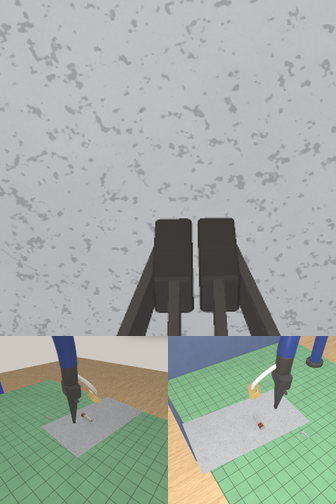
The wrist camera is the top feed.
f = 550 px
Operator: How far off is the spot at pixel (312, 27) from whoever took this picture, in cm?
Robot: It's 11.8cm away.
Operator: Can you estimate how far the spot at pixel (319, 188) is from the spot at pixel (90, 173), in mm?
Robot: It comes to 60mm.
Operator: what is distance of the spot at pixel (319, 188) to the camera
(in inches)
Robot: 5.7in or so.
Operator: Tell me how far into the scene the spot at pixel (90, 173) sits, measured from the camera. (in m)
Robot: The camera is 0.143m from the spot at pixel (90, 173).
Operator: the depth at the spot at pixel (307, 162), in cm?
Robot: I'd say 13.9cm.
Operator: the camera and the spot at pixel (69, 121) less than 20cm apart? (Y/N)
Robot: Y
